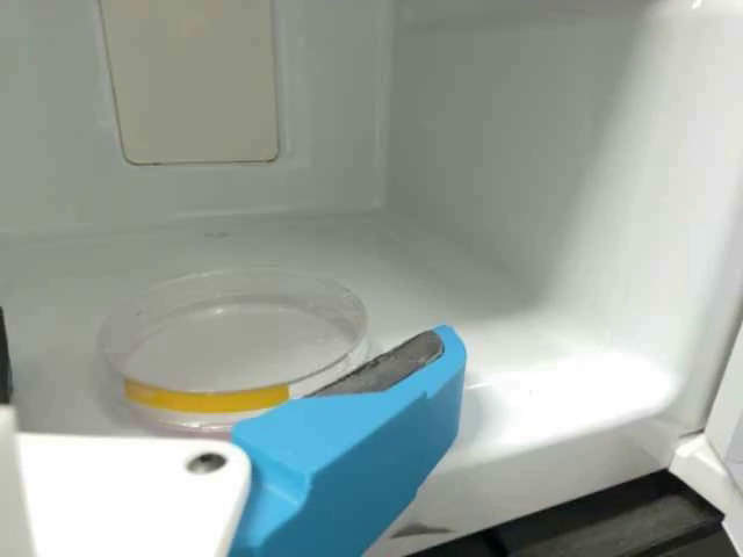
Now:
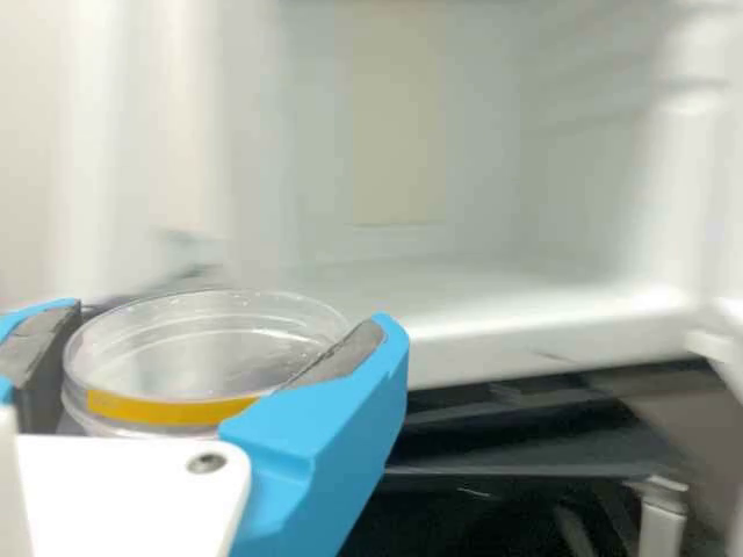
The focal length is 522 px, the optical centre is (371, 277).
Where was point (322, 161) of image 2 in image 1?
[81, 61]
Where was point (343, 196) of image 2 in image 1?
[126, 124]
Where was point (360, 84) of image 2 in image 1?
out of view
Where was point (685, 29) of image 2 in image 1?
out of view
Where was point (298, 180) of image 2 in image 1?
[41, 92]
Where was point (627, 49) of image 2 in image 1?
out of view
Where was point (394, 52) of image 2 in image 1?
out of view
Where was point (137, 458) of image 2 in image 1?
on the gripper
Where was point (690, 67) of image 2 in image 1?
out of view
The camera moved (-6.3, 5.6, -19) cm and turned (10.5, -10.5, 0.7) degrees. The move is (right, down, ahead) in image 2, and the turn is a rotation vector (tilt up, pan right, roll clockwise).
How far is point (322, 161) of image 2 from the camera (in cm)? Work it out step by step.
Match in image 1: (81, 61)
Lens distortion: small
Without the rotation = (81, 61) rotated by (-10.5, 10.5, -0.7) degrees = (206, 181)
Parallax in x = 206 - 322 = -116 px
Pixels from centre = 206 - 371 = -165 px
Depth = (focal length * move right - pixels from centre * move ahead) / parallax = (522 * (-6.3) - (-165) * (-19)) / (-116) = (-3288.6 - 3135) / (-116) = -6423.6 / (-116) = 55.4 cm
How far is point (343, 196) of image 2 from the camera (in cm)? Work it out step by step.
Match in image 1: (126, 124)
Lens distortion: small
Without the rotation = (126, 124) rotated by (-10.5, 10.5, -0.7) degrees = (240, 232)
Parallax in x = 240 - 343 = -103 px
Pixels from centre = 240 - 371 = -131 px
Depth = (focal length * move right - pixels from centre * move ahead) / parallax = (522 * (-6.3) - (-131) * (-19)) / (-103) = (-3288.6 - 2489) / (-103) = -5777.6 / (-103) = 56.1 cm
